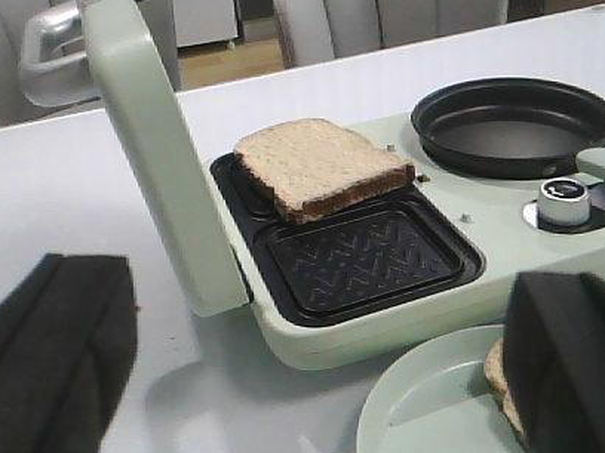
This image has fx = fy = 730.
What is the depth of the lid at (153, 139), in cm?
33.2
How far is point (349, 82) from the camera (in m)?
0.921
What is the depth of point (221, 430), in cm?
43.3
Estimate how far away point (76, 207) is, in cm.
68.8
